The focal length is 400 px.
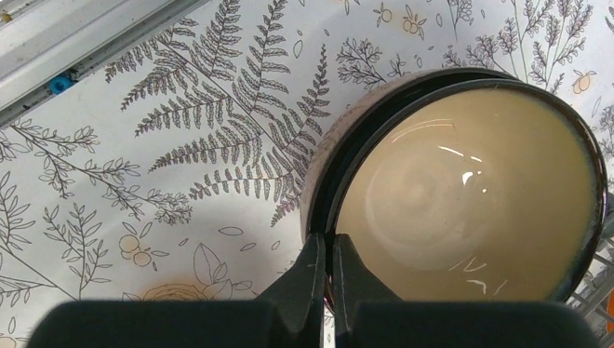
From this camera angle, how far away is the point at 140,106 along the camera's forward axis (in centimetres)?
18.6

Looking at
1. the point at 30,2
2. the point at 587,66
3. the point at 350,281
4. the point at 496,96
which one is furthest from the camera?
the point at 587,66

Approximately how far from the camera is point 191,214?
20.7cm

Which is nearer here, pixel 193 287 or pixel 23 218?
pixel 23 218

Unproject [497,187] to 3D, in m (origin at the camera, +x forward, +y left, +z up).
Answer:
(0.173, -0.086, -0.006)

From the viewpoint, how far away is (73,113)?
181mm

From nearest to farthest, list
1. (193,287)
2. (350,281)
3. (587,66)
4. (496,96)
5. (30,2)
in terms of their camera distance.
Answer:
(350,281), (496,96), (30,2), (193,287), (587,66)

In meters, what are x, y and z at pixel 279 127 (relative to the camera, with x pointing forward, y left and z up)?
(0.204, 0.013, 0.023)

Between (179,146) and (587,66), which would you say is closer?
(179,146)

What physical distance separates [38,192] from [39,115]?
0.113 feet

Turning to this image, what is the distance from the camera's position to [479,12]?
0.211 meters

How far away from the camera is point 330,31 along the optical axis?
0.196 meters

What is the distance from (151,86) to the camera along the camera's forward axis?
18.5 centimetres

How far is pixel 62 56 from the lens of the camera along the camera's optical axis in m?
0.180

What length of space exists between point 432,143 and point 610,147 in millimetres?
188

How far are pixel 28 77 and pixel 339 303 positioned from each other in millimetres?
171

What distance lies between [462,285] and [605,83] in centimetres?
18.0

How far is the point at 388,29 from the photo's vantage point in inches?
7.96

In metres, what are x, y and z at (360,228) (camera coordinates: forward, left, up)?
(0.169, -0.023, -0.023)

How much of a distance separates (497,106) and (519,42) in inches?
4.00

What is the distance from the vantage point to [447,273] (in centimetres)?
18.0

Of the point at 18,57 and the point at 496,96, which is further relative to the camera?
the point at 18,57

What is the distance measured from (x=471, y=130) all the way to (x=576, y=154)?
4.3 cm
